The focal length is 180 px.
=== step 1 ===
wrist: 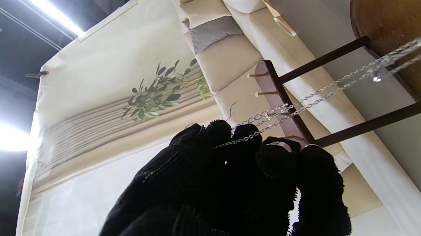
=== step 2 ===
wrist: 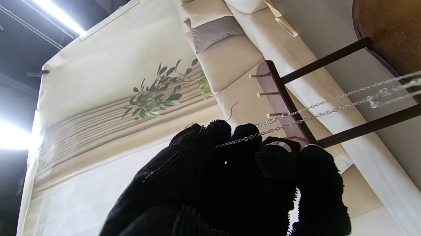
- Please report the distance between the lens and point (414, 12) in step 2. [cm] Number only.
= 21.3
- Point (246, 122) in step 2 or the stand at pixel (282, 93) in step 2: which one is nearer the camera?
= stand at pixel (282, 93) in step 2
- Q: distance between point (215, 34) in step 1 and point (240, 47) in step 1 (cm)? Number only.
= 12.1
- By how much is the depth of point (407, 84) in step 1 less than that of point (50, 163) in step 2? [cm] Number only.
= 42.1
